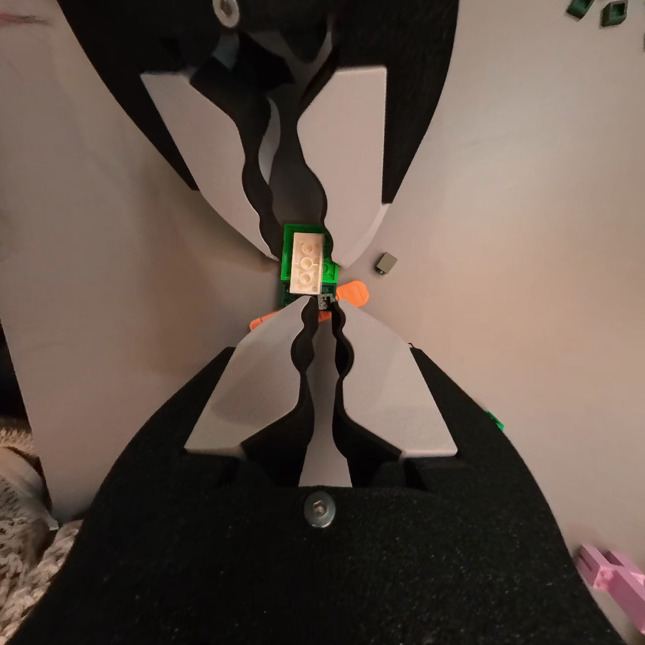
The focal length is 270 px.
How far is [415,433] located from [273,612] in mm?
44

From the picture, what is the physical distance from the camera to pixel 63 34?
0.154m

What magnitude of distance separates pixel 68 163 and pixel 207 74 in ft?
0.497

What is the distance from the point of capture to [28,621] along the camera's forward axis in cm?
4.0

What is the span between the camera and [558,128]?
5.40 inches

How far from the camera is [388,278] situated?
6.24 inches

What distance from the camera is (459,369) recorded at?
16.3cm

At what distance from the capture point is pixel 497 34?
0.437 ft

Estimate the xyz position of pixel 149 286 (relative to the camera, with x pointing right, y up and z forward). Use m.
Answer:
(-0.111, 0.024, 0.175)

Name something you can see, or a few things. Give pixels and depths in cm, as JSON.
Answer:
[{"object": "bright green plate", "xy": [288, 244], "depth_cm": 15.0}, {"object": "rug", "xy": [21, 523], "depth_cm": 19.2}]

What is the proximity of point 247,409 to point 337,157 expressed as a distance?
8.1 cm

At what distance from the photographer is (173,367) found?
0.599ft

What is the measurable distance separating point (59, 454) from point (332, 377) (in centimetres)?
21.6

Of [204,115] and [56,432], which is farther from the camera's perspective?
[56,432]

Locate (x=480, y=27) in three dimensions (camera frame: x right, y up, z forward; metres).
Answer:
(0.078, 0.146, 0.133)

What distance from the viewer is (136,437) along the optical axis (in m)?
0.065

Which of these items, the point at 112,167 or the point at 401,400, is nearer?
the point at 401,400

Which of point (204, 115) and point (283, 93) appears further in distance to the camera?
point (283, 93)
